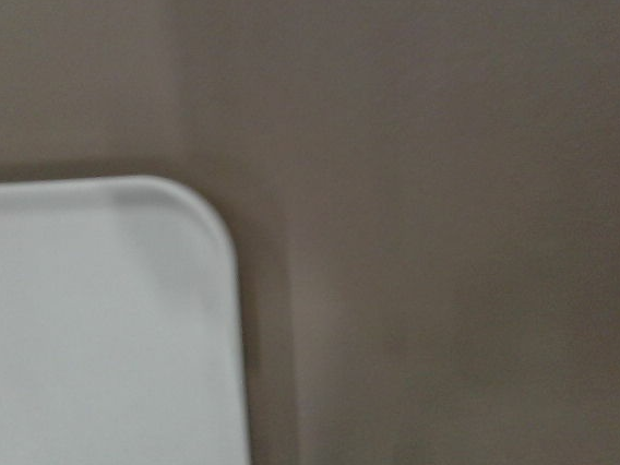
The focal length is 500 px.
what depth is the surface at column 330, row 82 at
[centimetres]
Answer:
about 16.9 cm
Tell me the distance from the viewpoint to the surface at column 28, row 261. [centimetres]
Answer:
about 20.9 cm
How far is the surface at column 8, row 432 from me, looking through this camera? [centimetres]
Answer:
about 22.8 cm
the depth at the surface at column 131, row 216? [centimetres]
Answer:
about 19.3 cm
